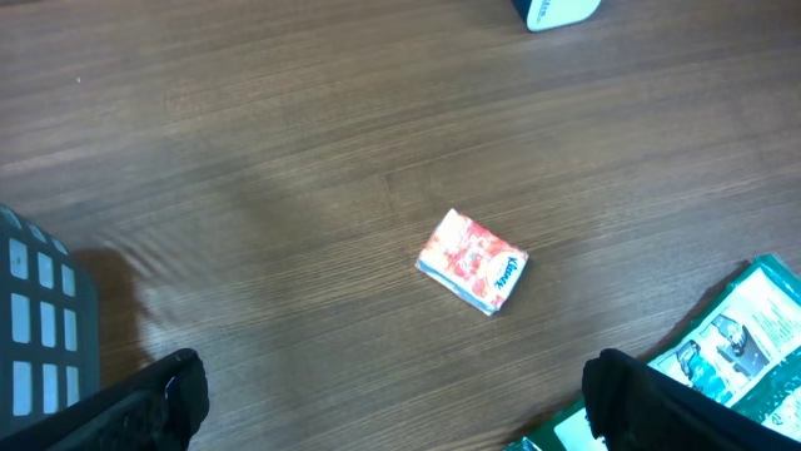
How wide does the small red-and-white tissue packet measure? (Unit: metres)
approx. 0.073 m

So how far away from us is the small red-and-white tissue packet in this picture? (Unit: metres)
approx. 0.316 m

